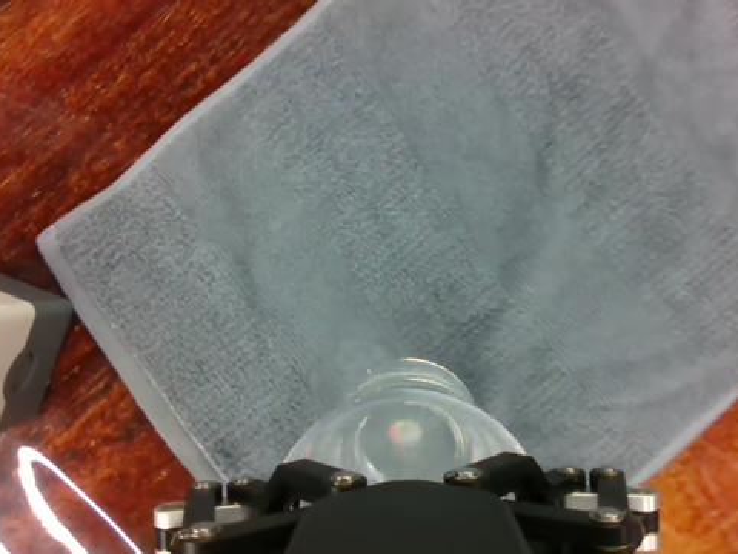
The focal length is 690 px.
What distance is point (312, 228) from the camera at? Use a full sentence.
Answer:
From the lens, point (312, 228) is about 39.8 centimetres away.
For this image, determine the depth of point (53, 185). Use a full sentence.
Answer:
The camera is separated from point (53, 185) by 41.4 centimetres.
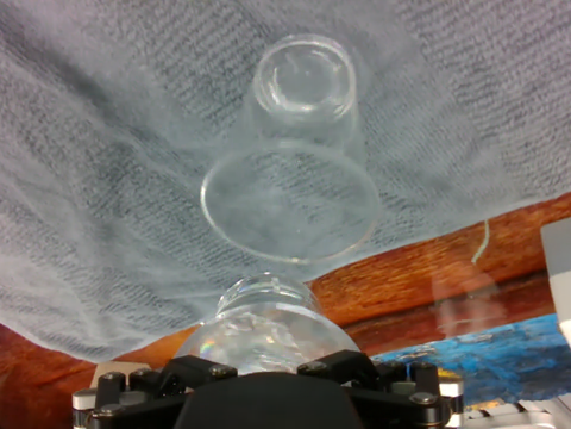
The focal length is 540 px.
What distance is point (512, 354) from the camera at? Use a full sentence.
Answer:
From the lens, point (512, 354) is about 49.4 centimetres away.
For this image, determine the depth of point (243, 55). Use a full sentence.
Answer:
The camera is separated from point (243, 55) by 27.4 centimetres.
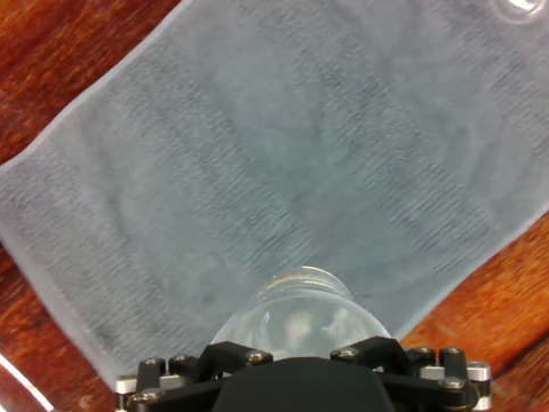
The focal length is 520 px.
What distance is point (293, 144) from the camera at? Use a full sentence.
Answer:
From the lens, point (293, 144) is about 42.6 centimetres away.
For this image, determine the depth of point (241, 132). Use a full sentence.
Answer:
The camera is separated from point (241, 132) by 42.9 centimetres.
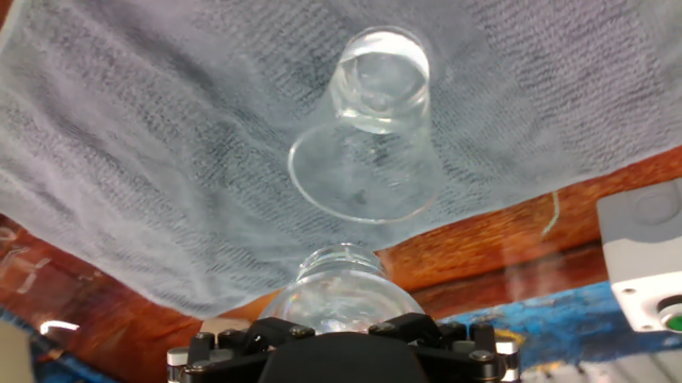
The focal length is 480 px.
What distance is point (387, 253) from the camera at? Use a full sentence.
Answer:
From the lens, point (387, 253) is about 45.2 centimetres away.
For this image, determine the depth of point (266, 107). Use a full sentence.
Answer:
The camera is separated from point (266, 107) by 32.8 centimetres.
